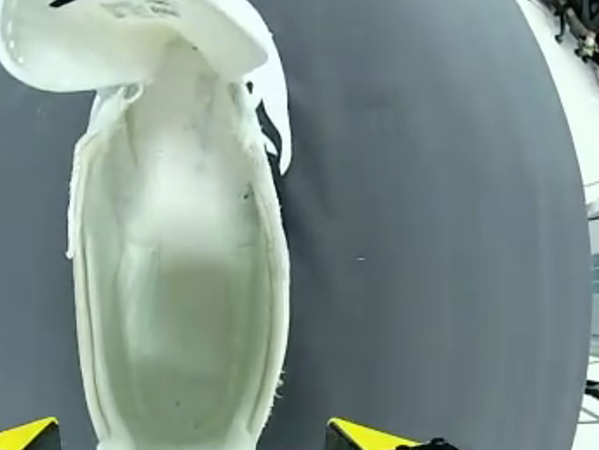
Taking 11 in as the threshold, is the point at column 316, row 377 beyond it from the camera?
nope
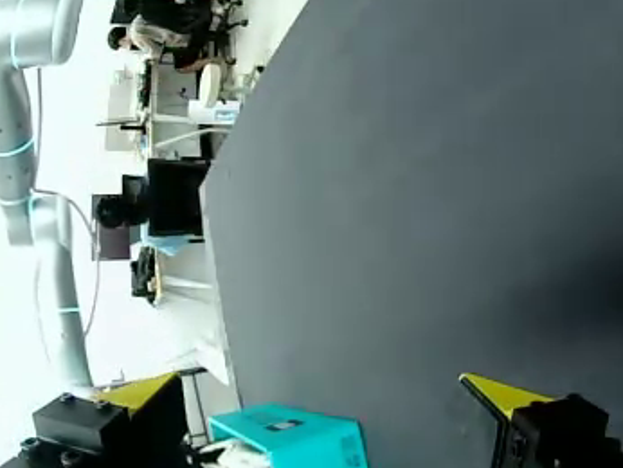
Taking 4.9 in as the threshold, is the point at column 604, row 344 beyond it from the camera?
yep
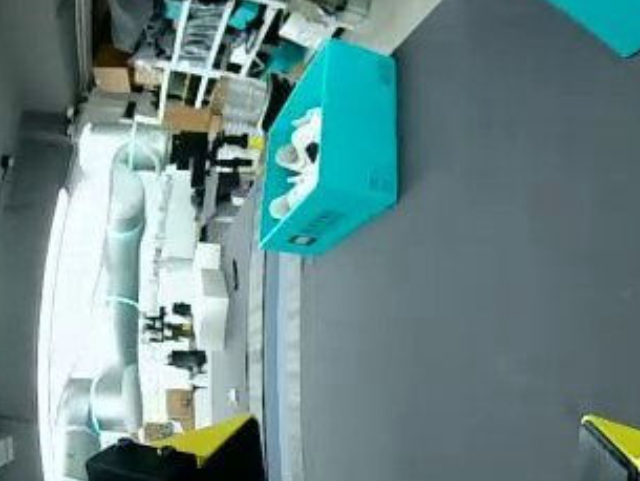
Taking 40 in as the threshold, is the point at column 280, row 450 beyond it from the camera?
yep
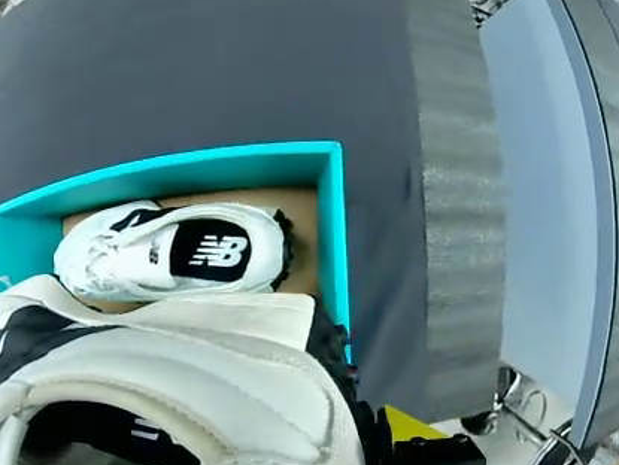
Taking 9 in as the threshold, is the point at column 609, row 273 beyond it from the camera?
yep
